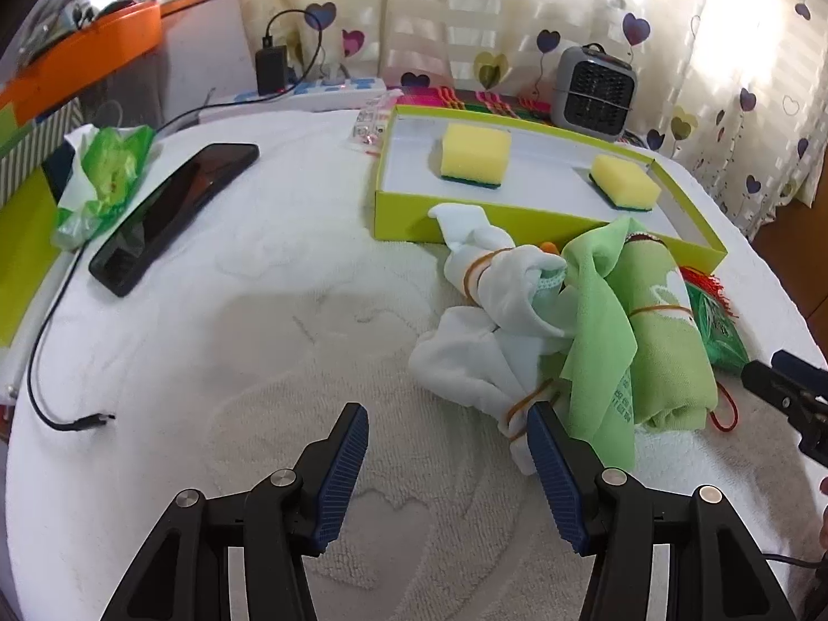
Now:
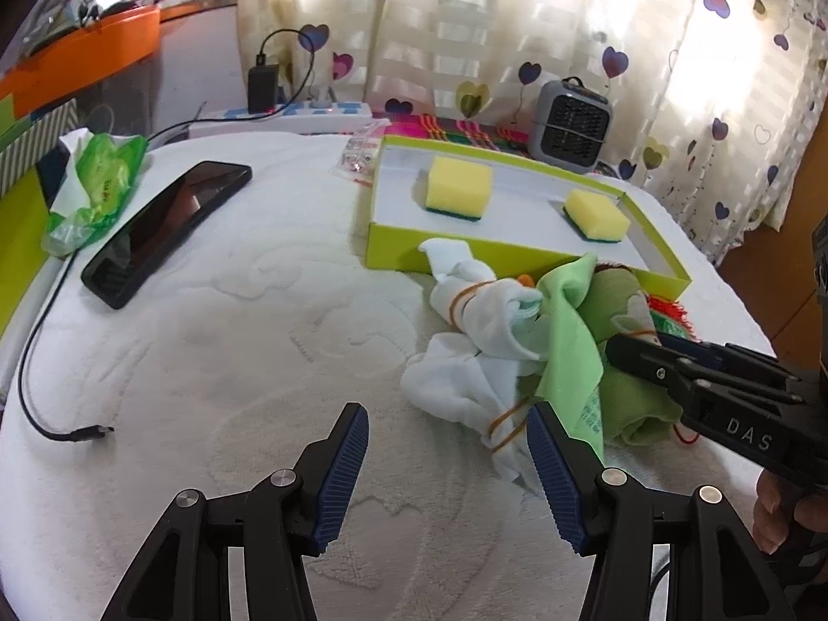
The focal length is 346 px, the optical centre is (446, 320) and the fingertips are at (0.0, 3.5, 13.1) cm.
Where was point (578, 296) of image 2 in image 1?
[608, 265]
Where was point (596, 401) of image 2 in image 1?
[628, 384]
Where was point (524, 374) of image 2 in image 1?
[547, 352]
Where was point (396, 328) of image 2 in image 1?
[406, 303]
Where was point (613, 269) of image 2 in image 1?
[643, 240]
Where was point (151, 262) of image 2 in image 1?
[155, 247]
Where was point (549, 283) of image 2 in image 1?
[575, 251]
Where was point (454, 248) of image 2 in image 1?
[469, 213]
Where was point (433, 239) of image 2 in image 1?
[445, 204]
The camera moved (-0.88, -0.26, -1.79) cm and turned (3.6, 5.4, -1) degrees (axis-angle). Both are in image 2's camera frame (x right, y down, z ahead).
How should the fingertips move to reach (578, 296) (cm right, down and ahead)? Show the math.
Same point in image 1: (608, 265)
Lens distortion: too large to triangulate
Estimated depth ~ 16.4 cm
Right of the camera ~ 6.6 cm
Down from the camera ~ -1.2 cm
From the fingertips = (right, down, depth) - fingertips = (6.6, -1.2, 16.4) - (0.0, 3.5, 13.1) = (6.6, -4.7, 3.3) cm
Between the fingers? no
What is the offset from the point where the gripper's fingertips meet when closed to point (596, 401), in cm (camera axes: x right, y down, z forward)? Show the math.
Same point in image 1: (628, 384)
Lens distortion: too large to triangulate
Estimated depth ~ 14.5 cm
Right of the camera ~ 6.9 cm
Down from the camera ~ 3.7 cm
From the fingertips = (right, down, depth) - fingertips = (6.9, 3.7, 14.5) - (0.0, 3.5, 13.1) = (6.9, 0.2, 1.4) cm
Between the fingers? no
